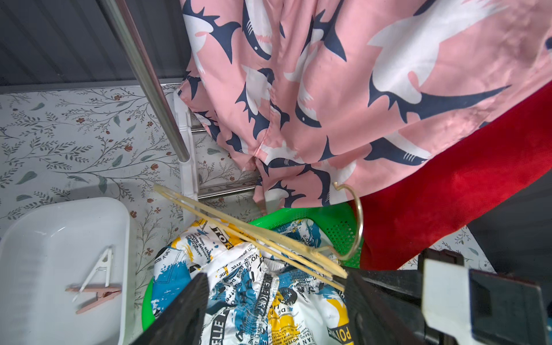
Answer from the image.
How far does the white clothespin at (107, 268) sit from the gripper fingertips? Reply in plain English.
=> The white clothespin at (107, 268) is located 390 mm from the end effector's fingertips.
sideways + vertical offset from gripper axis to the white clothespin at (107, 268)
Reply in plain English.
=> The alignment correction needed for the white clothespin at (107, 268) in the gripper's own frame is 290 mm to the left and 201 mm down.
